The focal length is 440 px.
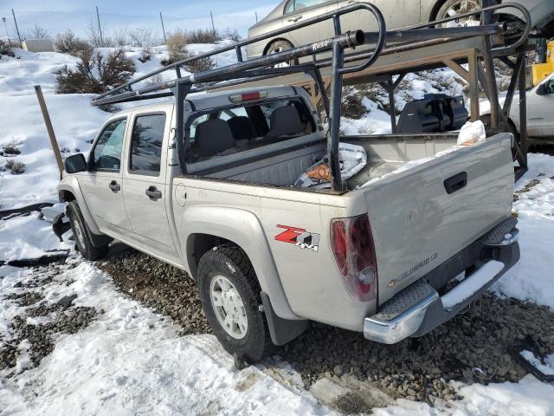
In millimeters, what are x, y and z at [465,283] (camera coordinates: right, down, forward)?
(1109, 446, 2578)

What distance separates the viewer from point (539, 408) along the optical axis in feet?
7.58

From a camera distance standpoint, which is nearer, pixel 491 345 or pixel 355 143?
pixel 491 345

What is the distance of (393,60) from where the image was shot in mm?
6285

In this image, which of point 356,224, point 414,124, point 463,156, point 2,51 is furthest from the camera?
point 2,51

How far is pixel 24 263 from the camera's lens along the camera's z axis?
5504 mm

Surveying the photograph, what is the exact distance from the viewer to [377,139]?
4.19 meters

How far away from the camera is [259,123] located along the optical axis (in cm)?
399

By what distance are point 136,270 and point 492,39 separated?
5.60 m

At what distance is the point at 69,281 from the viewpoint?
4.93 metres

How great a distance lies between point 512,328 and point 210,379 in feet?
6.94

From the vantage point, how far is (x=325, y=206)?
2.15 m

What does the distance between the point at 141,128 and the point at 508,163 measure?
115 inches

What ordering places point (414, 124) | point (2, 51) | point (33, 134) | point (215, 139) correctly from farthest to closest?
point (2, 51) → point (33, 134) → point (414, 124) → point (215, 139)

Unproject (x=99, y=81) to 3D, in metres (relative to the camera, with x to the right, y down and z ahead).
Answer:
(-5.88, -4.22, 14.55)

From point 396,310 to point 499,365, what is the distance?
40.7 inches

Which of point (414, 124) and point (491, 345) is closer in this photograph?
point (491, 345)

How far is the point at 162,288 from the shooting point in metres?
4.42

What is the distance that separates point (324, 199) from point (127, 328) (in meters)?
2.41

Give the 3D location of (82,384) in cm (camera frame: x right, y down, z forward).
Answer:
(-133, 121, 300)

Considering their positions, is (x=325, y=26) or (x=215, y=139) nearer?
(x=215, y=139)

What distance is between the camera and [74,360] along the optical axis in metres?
3.34

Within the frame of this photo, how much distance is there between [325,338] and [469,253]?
1.18 m
